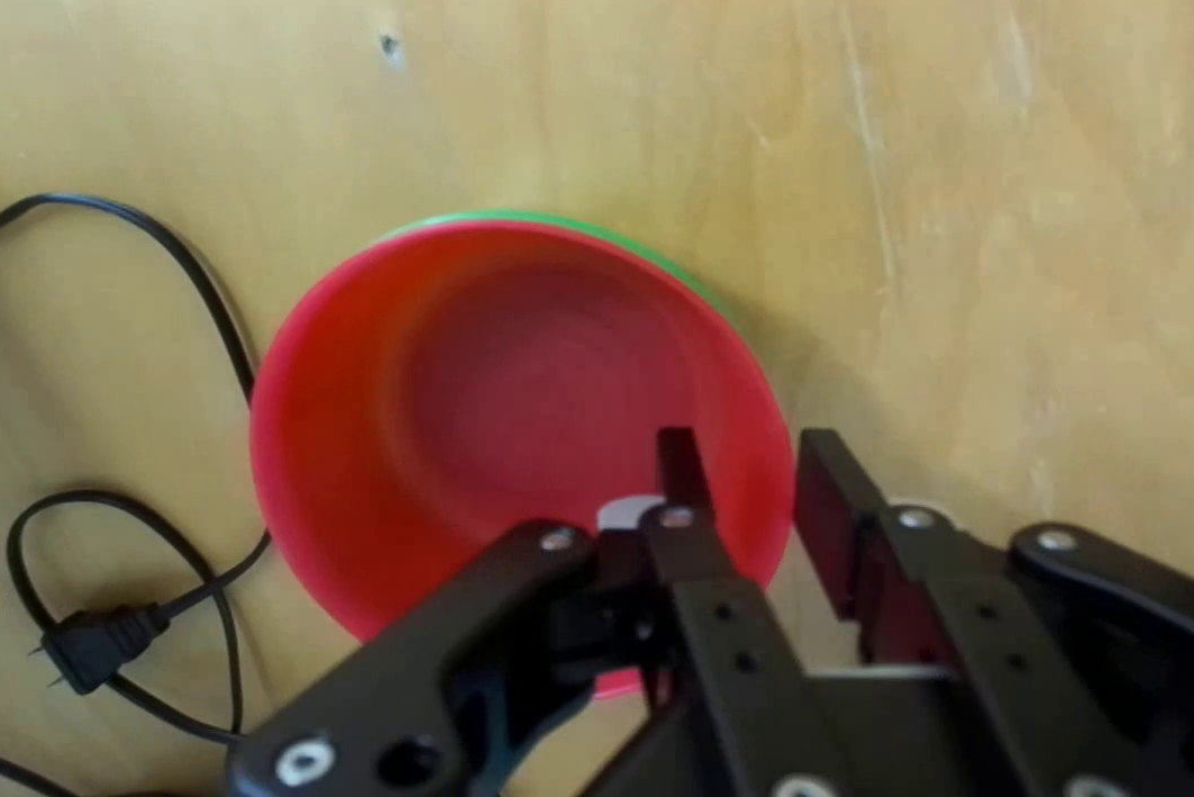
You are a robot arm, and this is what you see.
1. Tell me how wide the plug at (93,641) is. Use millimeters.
22 millimeters
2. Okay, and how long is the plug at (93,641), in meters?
0.033 meters
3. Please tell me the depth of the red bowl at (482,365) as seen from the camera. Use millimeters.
219 millimeters
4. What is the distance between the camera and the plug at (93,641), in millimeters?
264 millimeters
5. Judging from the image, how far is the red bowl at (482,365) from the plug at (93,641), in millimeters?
163 millimeters
